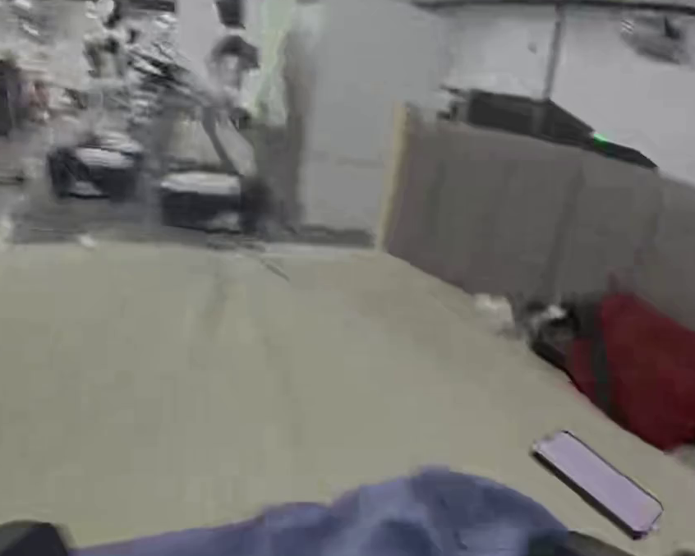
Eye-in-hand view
[INFO] pixel (60, 426) depth (from camera): 332 millimetres
[INFO] 3D distance between pixel (589, 86) and pixel (60, 426): 7183 millimetres
[INFO] pixel (502, 423)–pixel (338, 253) distance: 633 millimetres
[INFO] line length pixel (463, 439) to pixel (199, 424): 275 millimetres
[INFO] depth to pixel (463, 439): 472 millimetres
[INFO] estimated depth of pixel (199, 424): 392 millimetres
[INFO] closer: pixel (589, 86) or pixel (338, 253): pixel (338, 253)
[INFO] distance camera to pixel (502, 423): 522 millimetres
